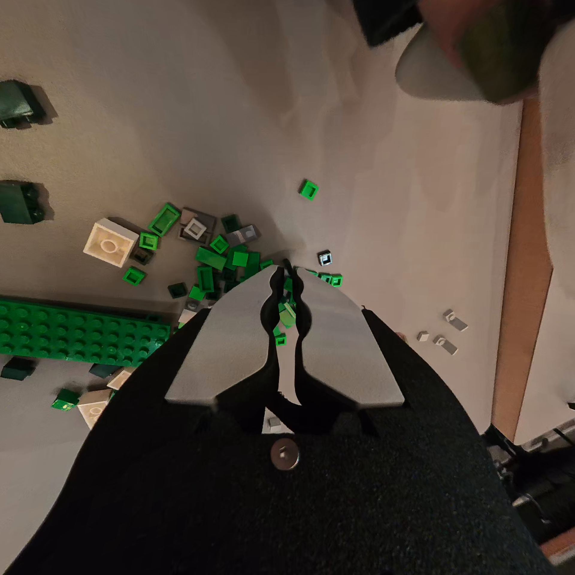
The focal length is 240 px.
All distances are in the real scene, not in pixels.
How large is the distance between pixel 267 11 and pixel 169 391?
143 millimetres

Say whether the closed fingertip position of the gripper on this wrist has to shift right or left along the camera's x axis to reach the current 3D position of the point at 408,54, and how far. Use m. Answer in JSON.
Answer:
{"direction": "right", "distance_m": 0.029}

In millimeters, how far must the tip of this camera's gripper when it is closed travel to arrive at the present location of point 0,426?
212

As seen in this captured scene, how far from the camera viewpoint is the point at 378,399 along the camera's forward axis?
64 mm

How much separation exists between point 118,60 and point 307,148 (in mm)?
82

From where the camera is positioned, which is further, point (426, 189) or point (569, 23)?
point (426, 189)

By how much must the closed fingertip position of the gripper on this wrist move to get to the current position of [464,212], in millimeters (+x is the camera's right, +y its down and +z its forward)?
(120, -41, 21)

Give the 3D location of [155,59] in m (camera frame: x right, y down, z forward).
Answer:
(-0.052, -0.090, 0.095)

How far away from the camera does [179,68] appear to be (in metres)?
0.098

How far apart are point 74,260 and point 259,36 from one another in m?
0.133

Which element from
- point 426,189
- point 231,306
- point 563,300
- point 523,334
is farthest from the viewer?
point 523,334

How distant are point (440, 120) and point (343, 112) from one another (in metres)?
0.057

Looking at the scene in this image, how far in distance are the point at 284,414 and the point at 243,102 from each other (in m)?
0.129

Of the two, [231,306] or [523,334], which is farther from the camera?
[523,334]

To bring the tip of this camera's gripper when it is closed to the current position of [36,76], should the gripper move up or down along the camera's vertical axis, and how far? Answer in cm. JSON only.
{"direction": "up", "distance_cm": 6.9}

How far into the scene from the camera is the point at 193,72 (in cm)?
9.9

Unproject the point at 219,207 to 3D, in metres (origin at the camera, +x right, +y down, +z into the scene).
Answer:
(-0.036, -0.042, 0.126)

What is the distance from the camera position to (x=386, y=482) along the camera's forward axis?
45 millimetres

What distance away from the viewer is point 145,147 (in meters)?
0.107

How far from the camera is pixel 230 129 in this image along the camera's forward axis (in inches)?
4.39

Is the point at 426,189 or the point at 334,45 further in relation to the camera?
the point at 426,189

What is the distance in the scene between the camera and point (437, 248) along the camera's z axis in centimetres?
17.3

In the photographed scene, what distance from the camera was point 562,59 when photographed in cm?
2.9

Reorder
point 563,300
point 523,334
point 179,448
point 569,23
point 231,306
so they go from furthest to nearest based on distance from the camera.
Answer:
point 523,334 > point 563,300 > point 231,306 > point 179,448 > point 569,23

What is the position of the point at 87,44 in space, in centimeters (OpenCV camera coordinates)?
(-7.4, -9.0, 8.9)

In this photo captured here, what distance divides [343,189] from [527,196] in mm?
128

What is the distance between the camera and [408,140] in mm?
133
